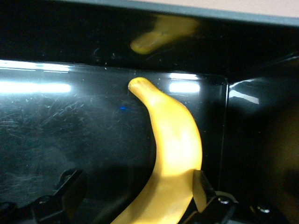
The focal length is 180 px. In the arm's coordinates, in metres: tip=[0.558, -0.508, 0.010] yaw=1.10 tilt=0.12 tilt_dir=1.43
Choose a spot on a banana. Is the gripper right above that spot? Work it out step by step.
Banana: at (171, 178)
Where the gripper would land: (139, 176)
Gap right in the picture ≈ 0.026 m
Gap up in the picture ≈ 0.009 m
Picture right, in the arm's axes = (cos(yaw), sin(yaw)) = (cos(1.10), sin(1.10)) = (0.454, 0.891)
Picture up, in the arm's axes = (-sin(yaw), cos(yaw)) = (-0.891, 0.454)
Move = gap right × picture right + gap up × picture up = 0.026 × (0.454, 0.891) + 0.009 × (-0.891, 0.454) = (0.004, 0.027) m
New position = tip + move = (0.558, -0.508) + (0.004, 0.027) = (0.562, -0.481) m
Length of the move = √(0.004² + 0.027²) = 0.027 m
Lined up (within 0.02 m)? 0.027 ≥ 0.02, so no
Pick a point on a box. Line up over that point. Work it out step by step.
Box: at (56, 121)
Where the gripper would land: (139, 176)
Gap right in the picture ≈ -0.075 m
Gap up in the picture ≈ 0.056 m
Picture right, in the arm's axes = (cos(yaw), sin(yaw)) = (cos(1.10), sin(1.10)) = (0.454, 0.891)
Picture up, in the arm's axes = (-sin(yaw), cos(yaw)) = (-0.891, 0.454)
Move = gap right × picture right + gap up × picture up = -0.075 × (0.454, 0.891) + 0.056 × (-0.891, 0.454) = (-0.084, -0.041) m
New position = tip + move = (0.558, -0.508) + (-0.084, -0.041) = (0.474, -0.549) m
Length of the move = √((-0.084)² + (-0.041)²) = 0.093 m
Already lined up (within 0.02 m)? 0.093 ≥ 0.02, so no
